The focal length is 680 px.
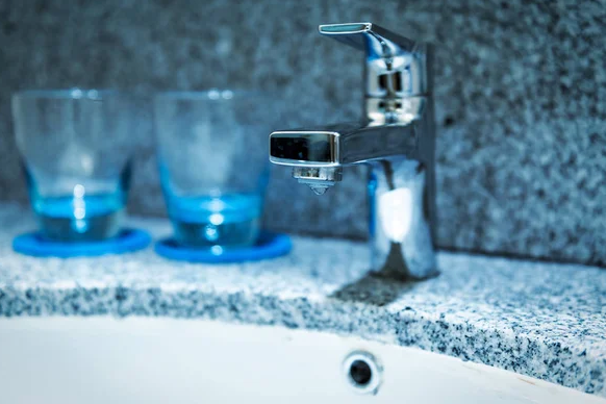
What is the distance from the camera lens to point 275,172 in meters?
0.68

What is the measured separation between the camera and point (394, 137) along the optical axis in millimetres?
457

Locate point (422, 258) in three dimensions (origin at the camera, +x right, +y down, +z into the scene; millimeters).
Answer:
(90, 43, 518)

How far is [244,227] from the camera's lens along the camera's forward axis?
592 millimetres

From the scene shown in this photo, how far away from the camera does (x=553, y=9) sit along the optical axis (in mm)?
535

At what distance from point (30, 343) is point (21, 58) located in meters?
0.40

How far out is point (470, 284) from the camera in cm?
51

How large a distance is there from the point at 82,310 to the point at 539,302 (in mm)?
332

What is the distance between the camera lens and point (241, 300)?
49cm

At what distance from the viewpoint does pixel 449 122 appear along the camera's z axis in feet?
1.93

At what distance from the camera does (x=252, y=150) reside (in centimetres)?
58

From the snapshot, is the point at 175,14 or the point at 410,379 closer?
the point at 410,379

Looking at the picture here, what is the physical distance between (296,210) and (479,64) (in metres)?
0.23

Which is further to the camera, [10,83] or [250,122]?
[10,83]

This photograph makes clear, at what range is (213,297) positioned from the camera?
19.7 inches

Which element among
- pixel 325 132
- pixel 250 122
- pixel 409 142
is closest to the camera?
pixel 325 132

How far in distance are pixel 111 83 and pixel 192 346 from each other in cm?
36

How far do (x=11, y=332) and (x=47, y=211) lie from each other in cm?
13

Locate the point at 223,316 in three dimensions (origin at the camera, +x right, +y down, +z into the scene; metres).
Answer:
(-0.06, 0.08, 0.50)

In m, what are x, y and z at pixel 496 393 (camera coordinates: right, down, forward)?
(0.12, 0.12, 0.42)

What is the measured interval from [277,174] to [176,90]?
0.47ft

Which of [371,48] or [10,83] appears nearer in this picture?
[371,48]

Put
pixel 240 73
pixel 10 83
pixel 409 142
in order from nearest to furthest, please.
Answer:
1. pixel 409 142
2. pixel 240 73
3. pixel 10 83
